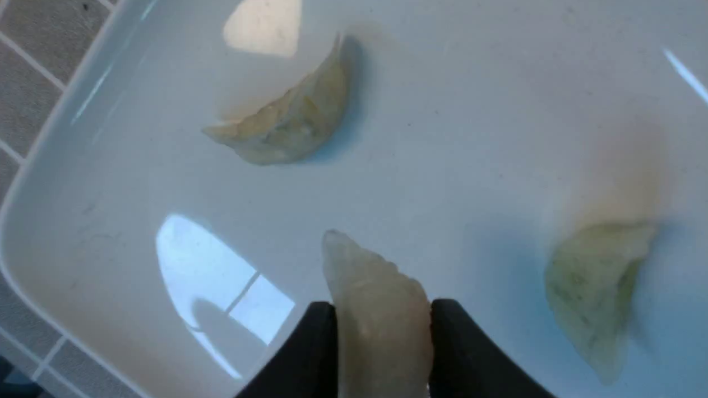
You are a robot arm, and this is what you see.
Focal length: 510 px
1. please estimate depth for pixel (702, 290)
18.2 cm.
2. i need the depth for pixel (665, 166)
17.5 cm.
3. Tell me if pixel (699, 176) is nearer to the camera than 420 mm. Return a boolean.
True
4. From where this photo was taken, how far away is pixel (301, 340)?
9.7 cm.
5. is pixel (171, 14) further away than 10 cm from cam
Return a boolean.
True
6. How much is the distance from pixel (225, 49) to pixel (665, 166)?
16.1 cm.
